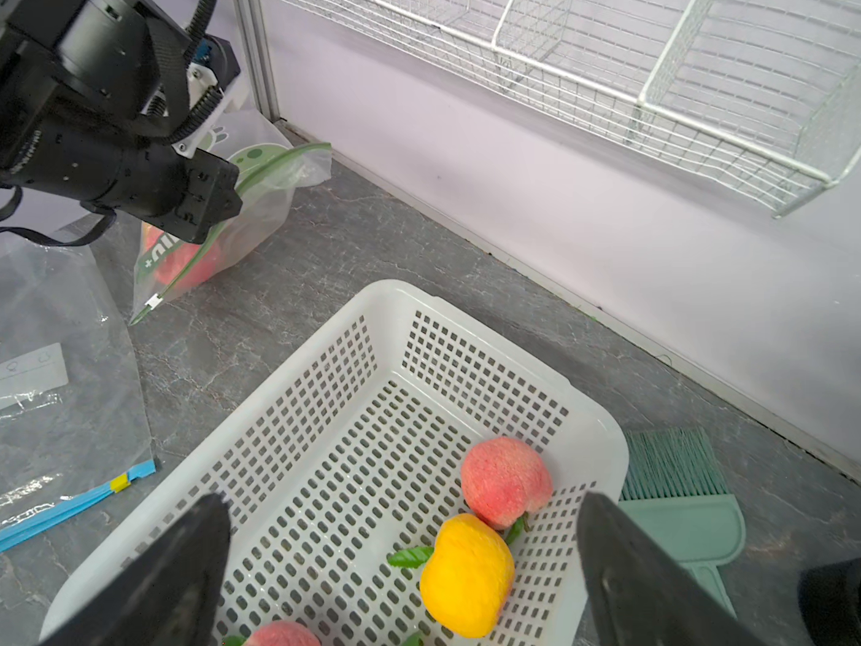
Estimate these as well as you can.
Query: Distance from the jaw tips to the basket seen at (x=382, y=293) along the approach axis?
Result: 12 in
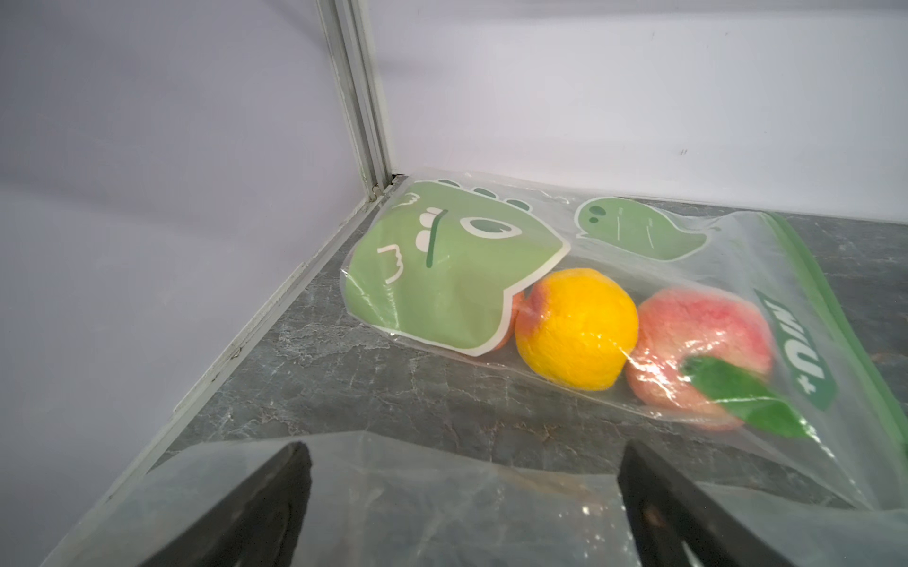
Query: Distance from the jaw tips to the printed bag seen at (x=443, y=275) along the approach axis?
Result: 5 in
